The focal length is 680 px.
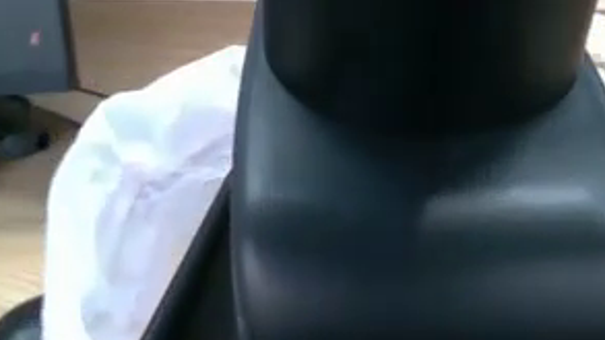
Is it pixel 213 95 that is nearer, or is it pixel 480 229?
pixel 480 229

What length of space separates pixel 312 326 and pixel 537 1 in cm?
3.4

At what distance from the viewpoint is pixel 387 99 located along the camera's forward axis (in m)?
0.062

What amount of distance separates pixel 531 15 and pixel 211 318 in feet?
0.183

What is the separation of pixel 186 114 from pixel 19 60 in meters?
0.214

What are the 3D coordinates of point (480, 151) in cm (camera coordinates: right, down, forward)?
(1.7, -0.2, 6.3)

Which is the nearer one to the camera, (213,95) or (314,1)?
(314,1)

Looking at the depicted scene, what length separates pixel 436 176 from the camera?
0.061 meters

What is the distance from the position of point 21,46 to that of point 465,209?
0.442 metres

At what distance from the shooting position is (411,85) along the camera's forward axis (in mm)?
60

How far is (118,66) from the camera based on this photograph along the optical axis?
1.938 feet

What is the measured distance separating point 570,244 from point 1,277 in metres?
0.445

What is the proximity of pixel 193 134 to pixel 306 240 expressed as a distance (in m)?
0.244

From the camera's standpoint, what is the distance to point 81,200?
0.810ft

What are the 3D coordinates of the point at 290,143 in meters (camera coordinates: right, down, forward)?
(-0.001, -0.003, 0.064)

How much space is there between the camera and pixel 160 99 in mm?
282

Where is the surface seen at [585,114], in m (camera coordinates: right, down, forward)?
(0.029, -0.006, 0.067)

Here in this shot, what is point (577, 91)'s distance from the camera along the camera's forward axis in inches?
2.73

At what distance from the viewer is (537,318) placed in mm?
57

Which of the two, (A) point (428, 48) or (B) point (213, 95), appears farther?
(B) point (213, 95)

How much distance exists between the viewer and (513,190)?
0.196ft
